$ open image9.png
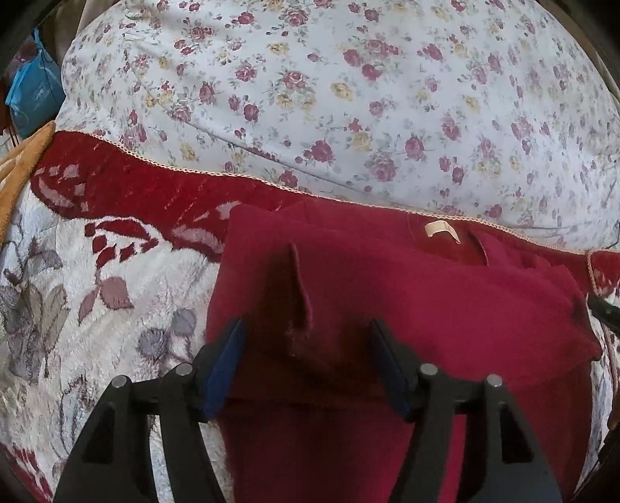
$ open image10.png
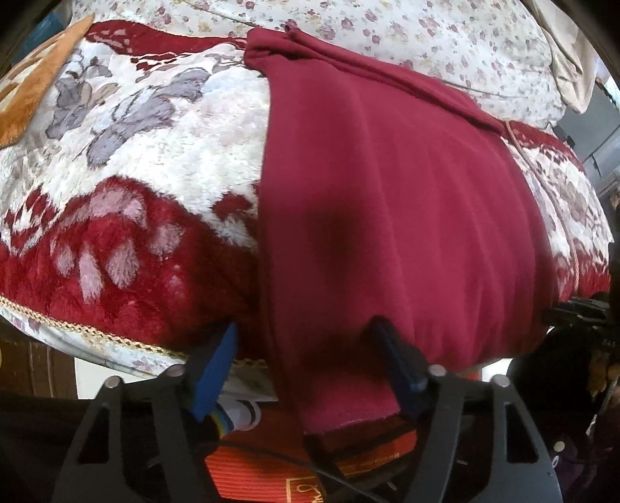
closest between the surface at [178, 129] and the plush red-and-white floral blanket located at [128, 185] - the plush red-and-white floral blanket located at [128, 185]
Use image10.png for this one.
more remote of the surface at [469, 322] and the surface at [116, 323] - the surface at [469, 322]
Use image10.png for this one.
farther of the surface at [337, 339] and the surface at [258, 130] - the surface at [258, 130]
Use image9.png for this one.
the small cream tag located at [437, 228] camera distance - 23.0 centimetres
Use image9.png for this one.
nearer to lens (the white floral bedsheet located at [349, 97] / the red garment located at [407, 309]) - the red garment
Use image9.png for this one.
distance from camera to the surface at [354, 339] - 10.8 centimetres
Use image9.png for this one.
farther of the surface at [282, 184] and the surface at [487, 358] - the surface at [282, 184]
